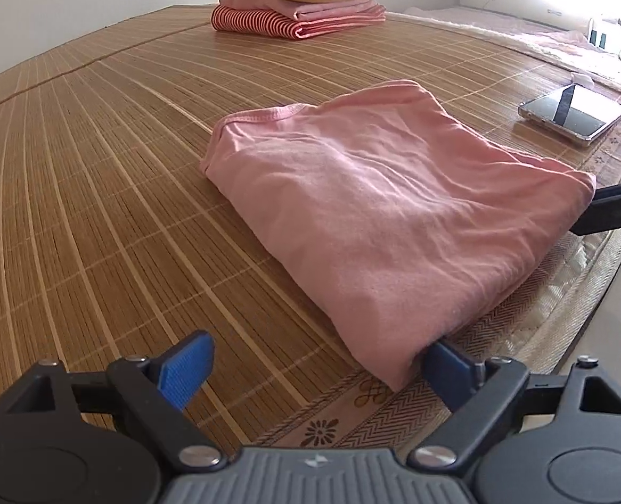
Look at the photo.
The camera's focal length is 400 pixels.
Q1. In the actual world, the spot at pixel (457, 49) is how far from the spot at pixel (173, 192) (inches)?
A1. 17.9 inches

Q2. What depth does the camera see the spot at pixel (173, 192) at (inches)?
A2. 10.5 inches

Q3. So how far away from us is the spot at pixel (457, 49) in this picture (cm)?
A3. 49.3 centimetres

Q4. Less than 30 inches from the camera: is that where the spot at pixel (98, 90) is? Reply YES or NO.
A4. YES

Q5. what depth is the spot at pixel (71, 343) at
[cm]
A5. 17.7 centimetres

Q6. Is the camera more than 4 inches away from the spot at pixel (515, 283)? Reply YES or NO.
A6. YES

